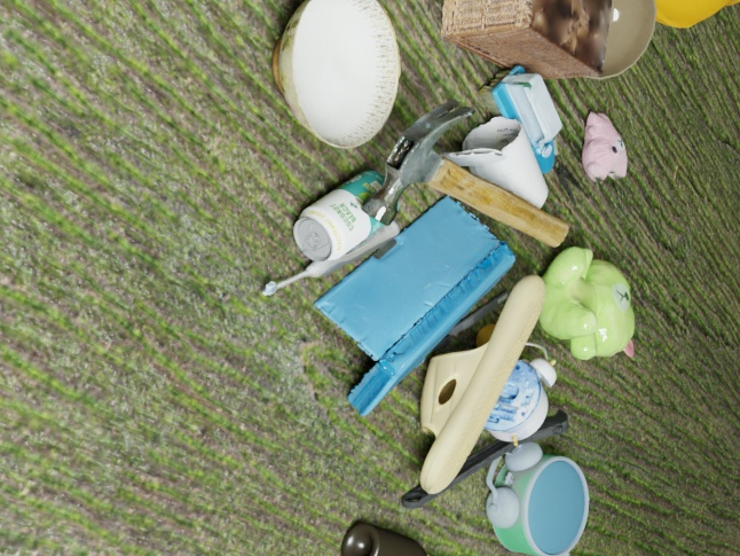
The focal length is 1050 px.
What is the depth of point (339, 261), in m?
0.987
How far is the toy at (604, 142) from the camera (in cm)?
141.9
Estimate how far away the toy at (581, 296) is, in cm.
135.4
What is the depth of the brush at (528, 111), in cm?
122.5
